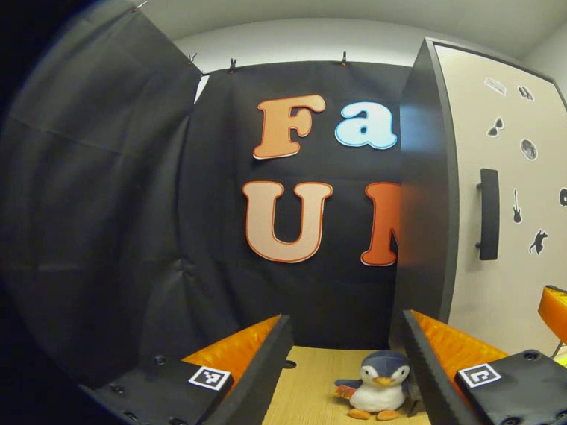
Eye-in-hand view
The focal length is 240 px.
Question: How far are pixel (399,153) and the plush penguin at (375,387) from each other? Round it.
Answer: approx. 81 centimeters

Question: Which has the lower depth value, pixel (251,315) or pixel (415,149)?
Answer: pixel (415,149)

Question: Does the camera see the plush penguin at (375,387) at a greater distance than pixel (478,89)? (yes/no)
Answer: yes

